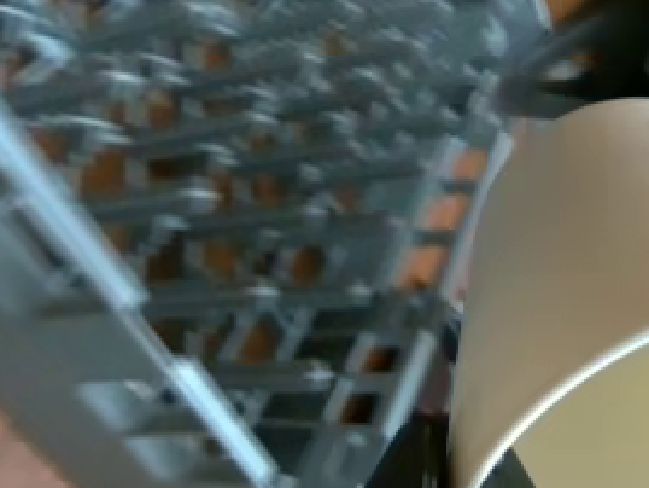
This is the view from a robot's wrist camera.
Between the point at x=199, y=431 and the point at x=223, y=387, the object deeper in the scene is the point at x=223, y=387.
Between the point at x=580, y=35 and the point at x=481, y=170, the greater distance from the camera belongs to the point at x=481, y=170.
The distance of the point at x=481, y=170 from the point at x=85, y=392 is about 13 inches.
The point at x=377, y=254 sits 20 inches from the camera.
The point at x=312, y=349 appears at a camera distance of 19 inches.
